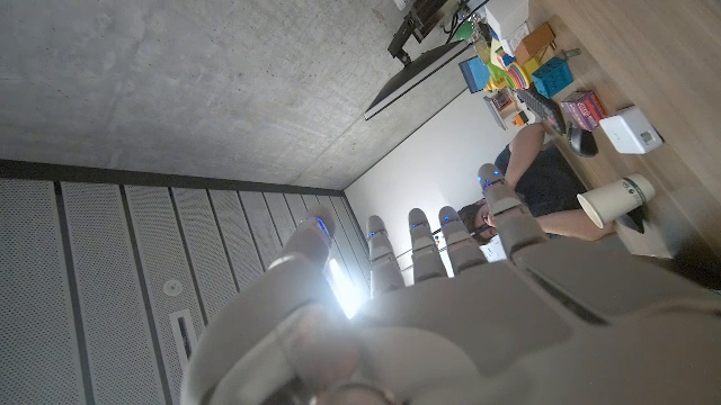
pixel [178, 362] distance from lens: 3.5 ft
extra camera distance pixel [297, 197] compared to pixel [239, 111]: 3.0 ft
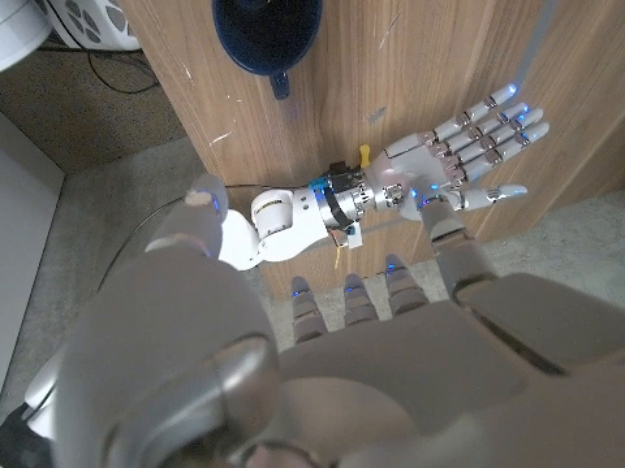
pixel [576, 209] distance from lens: 2.9 ft
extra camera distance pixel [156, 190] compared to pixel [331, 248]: 1.6 ft
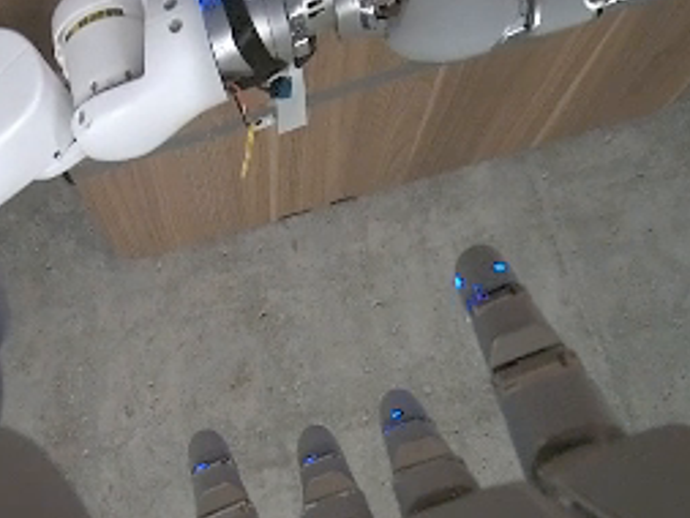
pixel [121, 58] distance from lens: 1.2 ft
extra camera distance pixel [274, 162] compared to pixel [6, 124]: 1.2 ft
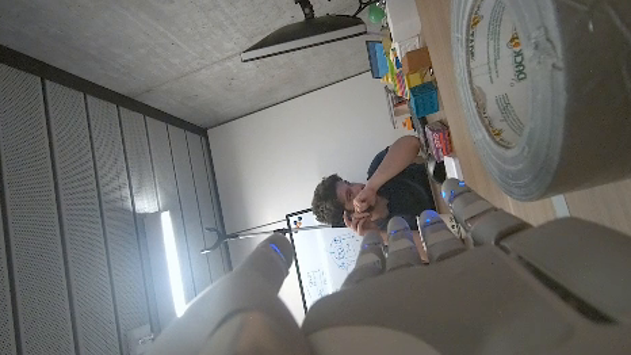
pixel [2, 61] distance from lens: 4.4 ft
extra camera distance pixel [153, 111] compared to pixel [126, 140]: 0.9 ft
